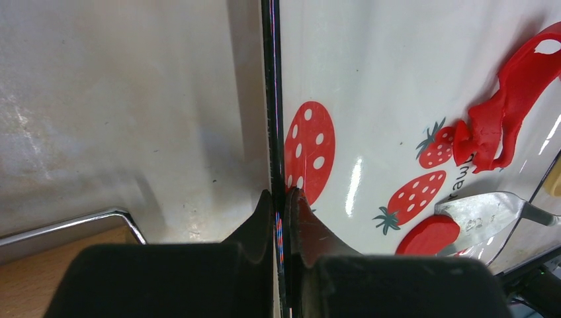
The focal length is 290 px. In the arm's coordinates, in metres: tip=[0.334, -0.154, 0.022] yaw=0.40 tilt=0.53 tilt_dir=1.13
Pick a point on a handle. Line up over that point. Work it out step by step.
Handle: pixel (532, 213)
Where the gripper would land: (280, 189)
Error right in the image ~ 0.286 m
Error up in the image ~ -0.107 m
Image right, in the arm's axes = (cos(yaw), sin(yaw)) = (cos(0.40), sin(0.40)) = (0.921, 0.389)
Image up, in the arm's axes = (-sin(yaw), cos(yaw)) = (-0.389, 0.921)
Move = error right * image right + error up * image up = 0.286 * (0.921, 0.389) + (-0.107) * (-0.389, 0.921) = (0.305, 0.013) m
New position = tip + move = (0.334, -0.154) + (0.305, 0.013) = (0.639, -0.141) m
Distance to move = sqrt(0.305**2 + 0.013**2) = 0.305 m
Already lined up (within 0.02 m)? 0.305 >= 0.02, so no
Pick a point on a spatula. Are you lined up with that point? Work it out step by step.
Spatula: pixel (483, 212)
Where the gripper would land: (280, 189)
Error right in the image ~ 0.202 m
Error up in the image ~ -0.081 m
Image right, in the arm's axes = (cos(yaw), sin(yaw)) = (cos(0.40), sin(0.40)) = (0.921, 0.389)
Image up, in the arm's axes = (-sin(yaw), cos(yaw)) = (-0.389, 0.921)
Move = error right * image right + error up * image up = 0.202 * (0.921, 0.389) + (-0.081) * (-0.389, 0.921) = (0.218, 0.004) m
New position = tip + move = (0.334, -0.154) + (0.218, 0.004) = (0.552, -0.150) m
Distance to move = sqrt(0.218**2 + 0.004**2) = 0.218 m
Lined up (within 0.02 m)? 0.218 >= 0.02, so no
